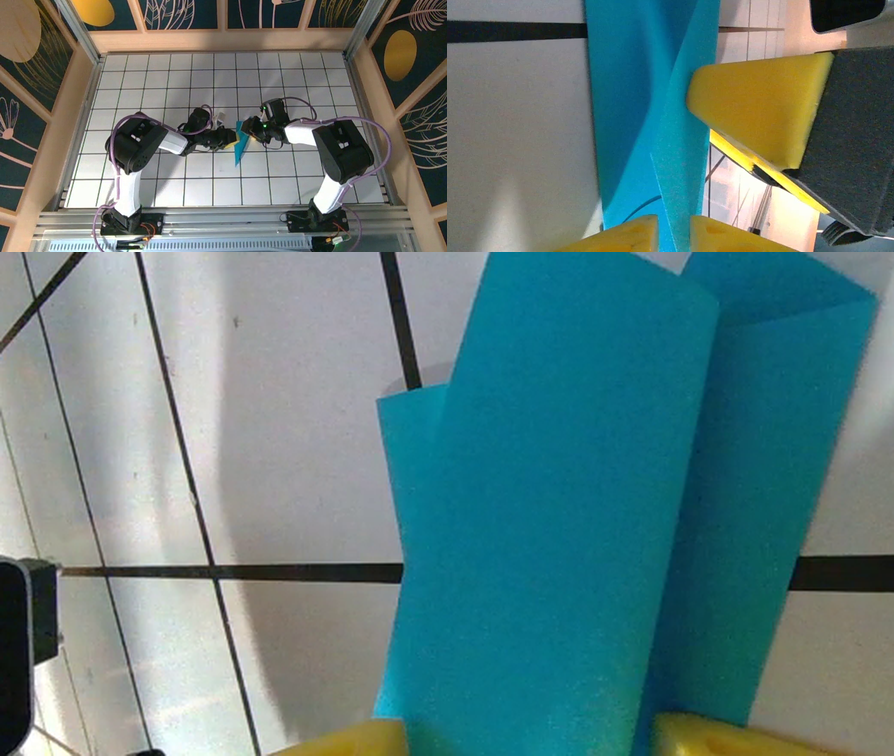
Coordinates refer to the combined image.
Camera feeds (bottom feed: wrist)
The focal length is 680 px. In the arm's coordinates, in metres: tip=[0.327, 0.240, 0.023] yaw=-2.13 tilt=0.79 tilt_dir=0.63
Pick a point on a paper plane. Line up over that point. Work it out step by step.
Paper plane: pixel (564, 529)
Going straight down, the gripper lands at: (526, 752)
Error right in the picture ≈ 0.012 m
Error up in the picture ≈ 0.034 m
Picture right, in the arm's axes = (cos(yaw), sin(yaw)) = (cos(-2.13), sin(-2.13)) = (-0.531, -0.848)
Picture up, in the arm's axes = (-sin(yaw), cos(yaw)) = (0.848, -0.531)
Move = error right * picture right + error up * picture up = 0.012 * (-0.531, -0.848) + 0.034 * (0.848, -0.531) = (0.022, -0.028) m
New position = tip + move = (0.327, 0.240) + (0.022, -0.028) = (0.349, 0.212) m
Length of the move = sqrt(0.022^2 + (-0.028)^2) = 0.036 m
Lined up before the move (within 0.02 m)? 0.036 >= 0.02, so no
